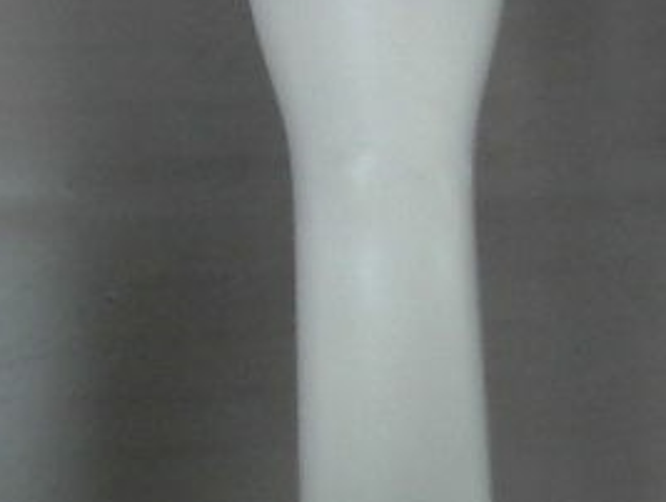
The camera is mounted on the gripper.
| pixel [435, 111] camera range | 15 cm |
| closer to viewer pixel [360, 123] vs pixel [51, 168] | Pixel [360, 123] |
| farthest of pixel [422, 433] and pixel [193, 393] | Pixel [193, 393] |
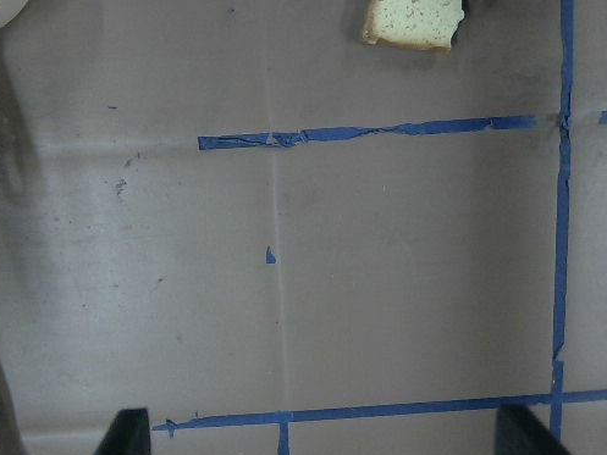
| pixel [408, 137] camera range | 45 cm |
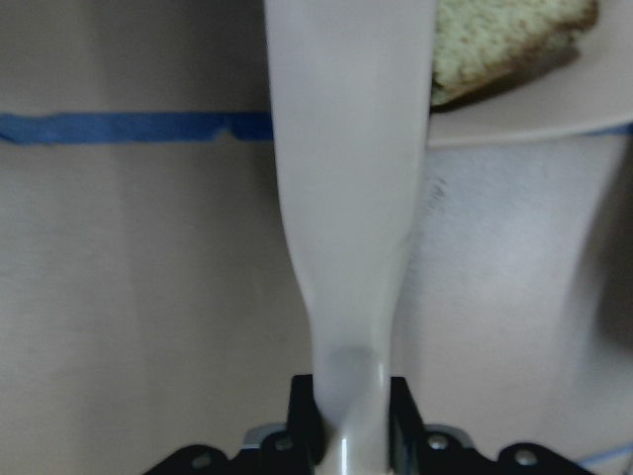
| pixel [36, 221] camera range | 15 cm |
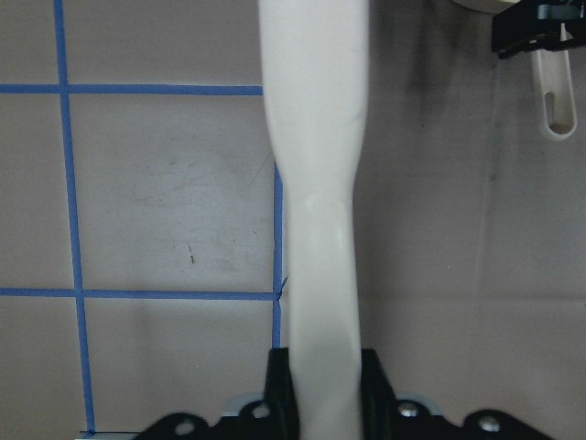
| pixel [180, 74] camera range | 47 cm |
